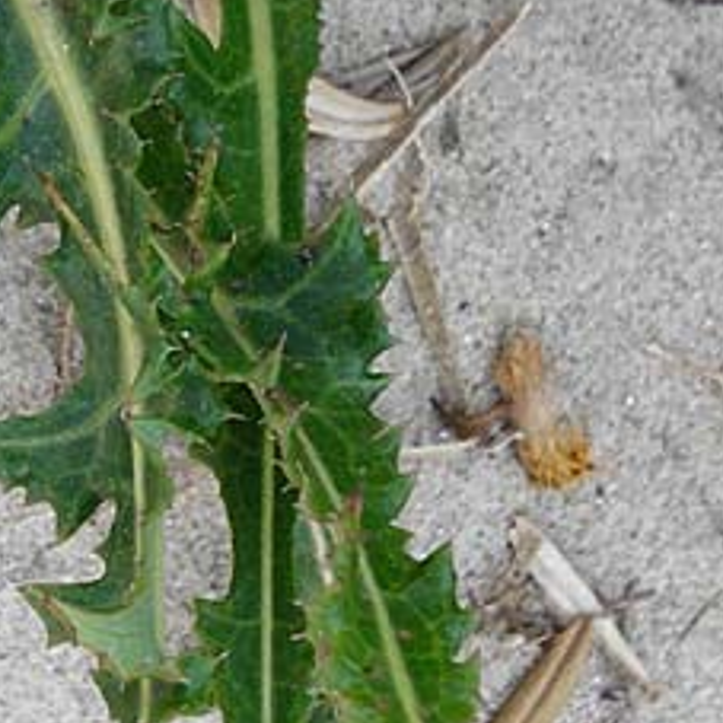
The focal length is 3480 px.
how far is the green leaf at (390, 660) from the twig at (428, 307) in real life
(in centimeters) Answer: 11.0 cm.
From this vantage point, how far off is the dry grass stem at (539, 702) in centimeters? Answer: 60.3 cm.
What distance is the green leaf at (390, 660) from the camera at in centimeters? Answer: 49.8 cm.
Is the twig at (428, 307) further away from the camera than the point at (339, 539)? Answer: Yes.
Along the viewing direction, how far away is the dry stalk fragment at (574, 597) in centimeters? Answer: 60.1 cm.
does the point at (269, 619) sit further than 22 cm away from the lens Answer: Yes.
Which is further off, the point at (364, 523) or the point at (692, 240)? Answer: The point at (692, 240).
